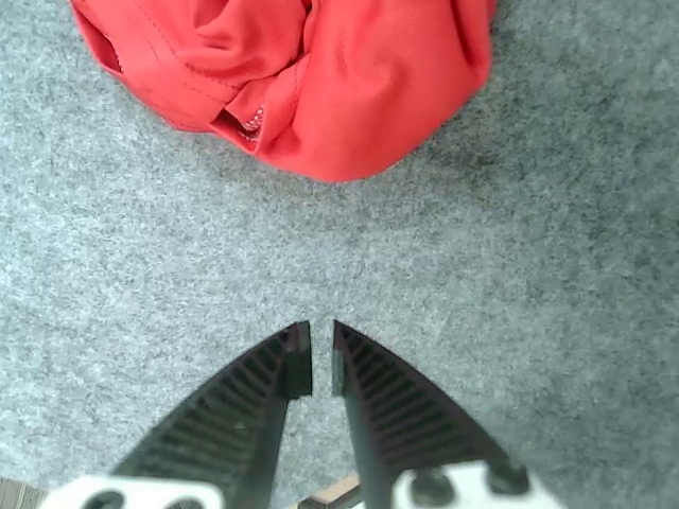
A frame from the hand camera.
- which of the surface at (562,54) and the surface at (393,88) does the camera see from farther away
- The surface at (562,54)
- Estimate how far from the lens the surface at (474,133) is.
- About 7.9 inches
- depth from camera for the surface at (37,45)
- About 7.7 inches
